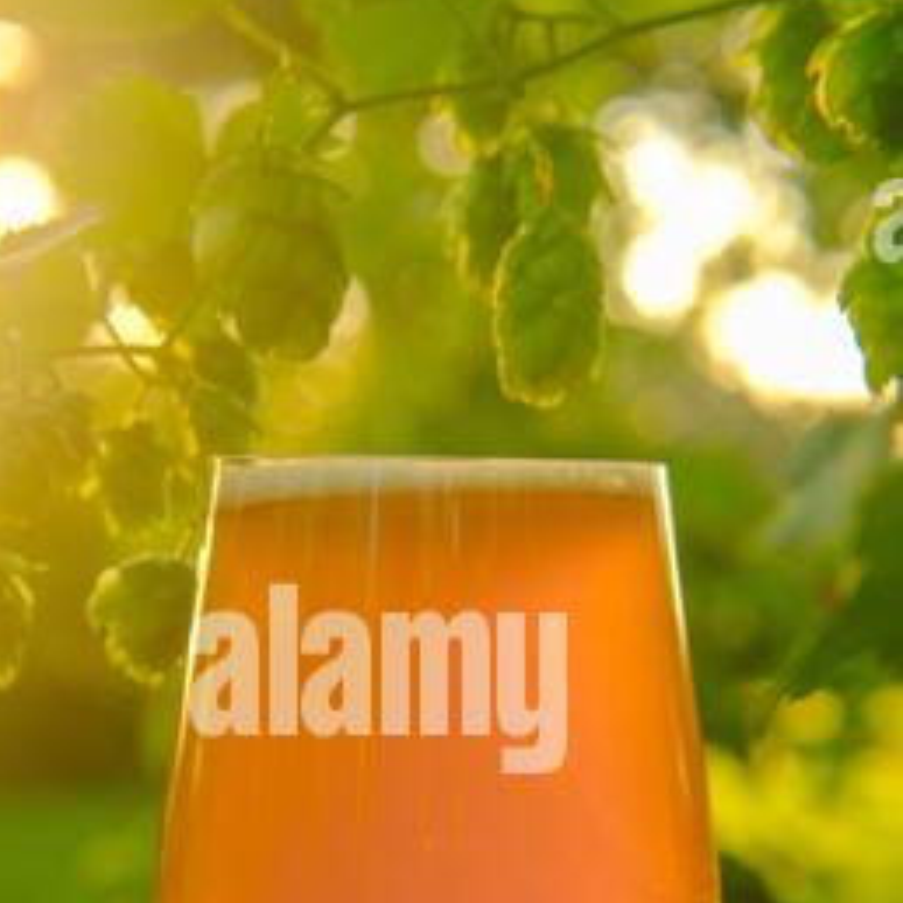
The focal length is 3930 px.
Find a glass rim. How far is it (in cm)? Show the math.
Position in the image: (439, 470)
Edge pixels: (211, 467), (666, 474)
Span in pixels = sqrt((666 - 211)^2 + (474 - 467)^2) = 455 px
True span: about 7.3 cm
Depth = focal length * true span / span in pixels = 3930 * 7.3 / 455 = 63.1 cm
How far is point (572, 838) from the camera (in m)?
0.625
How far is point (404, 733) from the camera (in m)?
0.626
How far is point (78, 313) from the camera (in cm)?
58.8
